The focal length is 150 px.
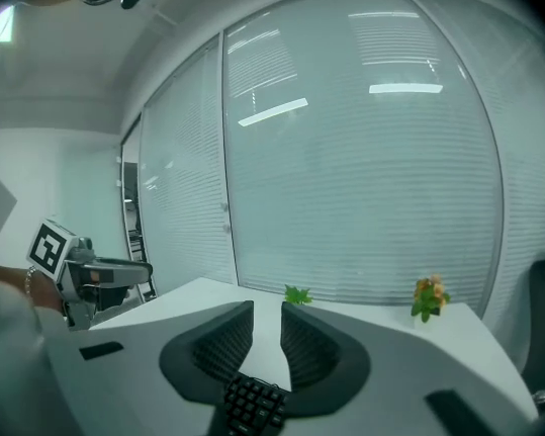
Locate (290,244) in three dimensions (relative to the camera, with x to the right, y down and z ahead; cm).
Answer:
(6.9, 9.9, 57.0)

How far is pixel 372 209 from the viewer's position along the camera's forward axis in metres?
0.440

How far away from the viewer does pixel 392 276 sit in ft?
1.377

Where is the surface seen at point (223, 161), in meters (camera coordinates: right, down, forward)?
(-0.220, -0.263, 0.667)

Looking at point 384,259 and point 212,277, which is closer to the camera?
point 384,259

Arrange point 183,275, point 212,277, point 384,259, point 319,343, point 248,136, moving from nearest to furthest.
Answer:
point 319,343, point 384,259, point 248,136, point 212,277, point 183,275

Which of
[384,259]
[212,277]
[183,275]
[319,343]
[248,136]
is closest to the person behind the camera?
[319,343]

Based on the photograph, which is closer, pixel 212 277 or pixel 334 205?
pixel 334 205

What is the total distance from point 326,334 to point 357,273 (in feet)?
1.680

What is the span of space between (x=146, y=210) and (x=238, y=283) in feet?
3.398

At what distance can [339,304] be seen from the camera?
0.443m

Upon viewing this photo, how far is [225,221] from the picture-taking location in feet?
2.252

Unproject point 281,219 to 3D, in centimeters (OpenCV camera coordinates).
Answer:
(3.5, 0.4, 57.7)

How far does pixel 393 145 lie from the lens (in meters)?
0.388

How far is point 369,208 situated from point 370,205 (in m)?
0.010

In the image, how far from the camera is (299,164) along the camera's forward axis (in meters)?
0.526

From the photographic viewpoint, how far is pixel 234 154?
0.641 metres

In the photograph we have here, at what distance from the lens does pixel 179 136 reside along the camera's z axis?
0.799 m

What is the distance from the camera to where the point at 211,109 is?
680mm

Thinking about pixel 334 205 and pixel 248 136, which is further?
pixel 248 136

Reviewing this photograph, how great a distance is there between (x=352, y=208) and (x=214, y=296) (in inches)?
25.61

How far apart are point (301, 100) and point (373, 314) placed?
749mm

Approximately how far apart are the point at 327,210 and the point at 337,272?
223mm
